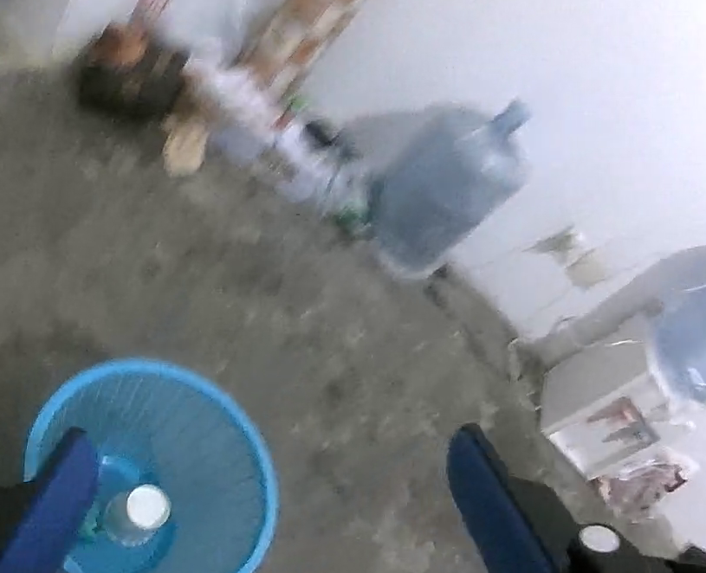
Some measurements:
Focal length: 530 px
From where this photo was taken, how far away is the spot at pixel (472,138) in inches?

About 45.5 in from the camera.

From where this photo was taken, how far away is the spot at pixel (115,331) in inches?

About 27.3 in from the camera.

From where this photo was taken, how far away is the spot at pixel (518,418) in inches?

About 48.8 in from the camera.

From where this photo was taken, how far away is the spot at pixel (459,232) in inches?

About 49.9 in from the camera.

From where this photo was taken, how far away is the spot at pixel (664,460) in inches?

About 52.7 in from the camera.

